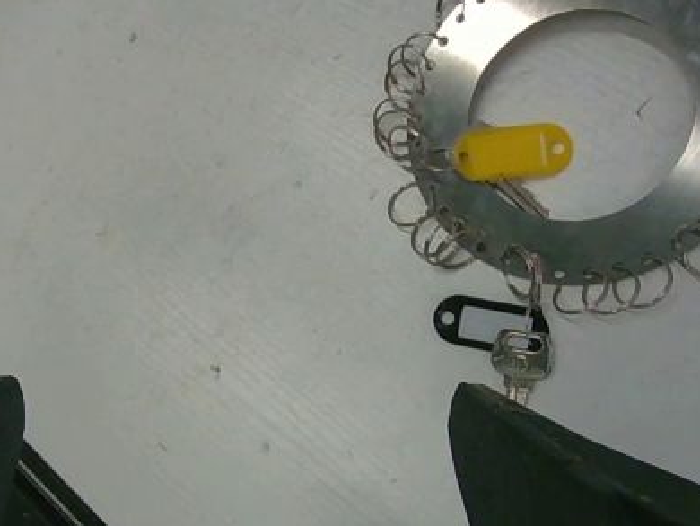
Fingertips to the yellow-tagged key at (533, 149), what's the distance?
=> approximately 214 mm
